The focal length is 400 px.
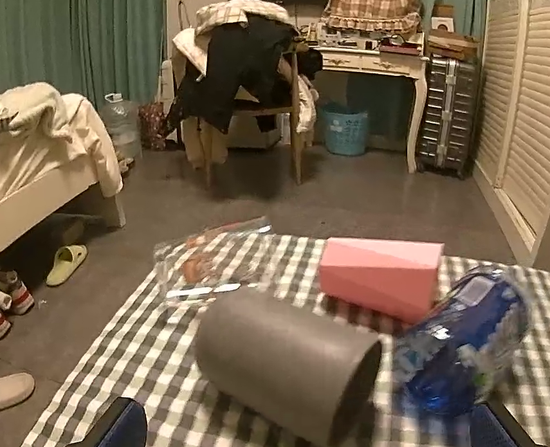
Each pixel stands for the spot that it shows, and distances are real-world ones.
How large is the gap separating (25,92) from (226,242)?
1271mm

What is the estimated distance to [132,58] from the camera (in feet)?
10.045

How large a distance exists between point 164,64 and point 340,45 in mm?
1375

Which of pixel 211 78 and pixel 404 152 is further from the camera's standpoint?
pixel 404 152

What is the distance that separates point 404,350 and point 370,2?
254.3 centimetres

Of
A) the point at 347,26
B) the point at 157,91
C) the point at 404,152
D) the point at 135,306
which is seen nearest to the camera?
the point at 135,306

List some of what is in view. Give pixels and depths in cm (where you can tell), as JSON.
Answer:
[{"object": "blue basket", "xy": [344, 128], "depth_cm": 251.3}, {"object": "chair", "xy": [245, 107]}, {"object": "white desk", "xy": [374, 64], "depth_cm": 212.2}, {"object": "grey floor", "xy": [354, 200], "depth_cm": 191.4}, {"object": "louvred wardrobe", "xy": [540, 62], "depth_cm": 133.4}]

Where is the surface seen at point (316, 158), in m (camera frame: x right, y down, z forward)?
(0.255, -0.416, 2.496)

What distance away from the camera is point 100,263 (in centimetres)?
142.4

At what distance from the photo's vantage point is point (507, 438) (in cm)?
7.5

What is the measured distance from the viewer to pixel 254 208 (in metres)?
1.850

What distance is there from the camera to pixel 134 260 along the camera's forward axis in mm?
1437

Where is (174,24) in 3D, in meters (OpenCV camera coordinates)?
(-0.810, -1.614, 2.819)

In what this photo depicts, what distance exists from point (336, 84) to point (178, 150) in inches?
46.53

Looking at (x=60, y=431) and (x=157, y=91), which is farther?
(x=157, y=91)

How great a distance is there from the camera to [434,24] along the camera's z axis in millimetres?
2233

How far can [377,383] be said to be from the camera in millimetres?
256

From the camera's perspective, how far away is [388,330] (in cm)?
30.4
